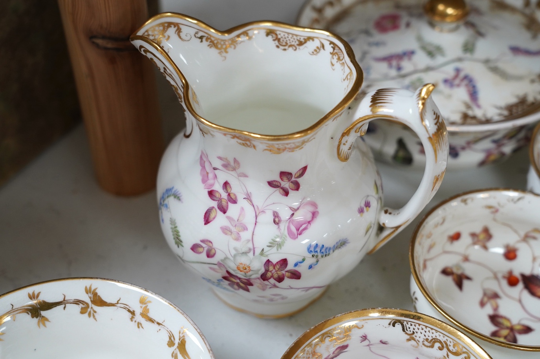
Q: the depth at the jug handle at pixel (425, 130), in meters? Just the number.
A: 0.411
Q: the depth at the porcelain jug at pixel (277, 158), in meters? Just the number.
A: 0.417
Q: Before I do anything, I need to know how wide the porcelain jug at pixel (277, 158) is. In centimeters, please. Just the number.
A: 16.0
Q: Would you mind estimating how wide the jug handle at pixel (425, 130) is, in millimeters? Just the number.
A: 57
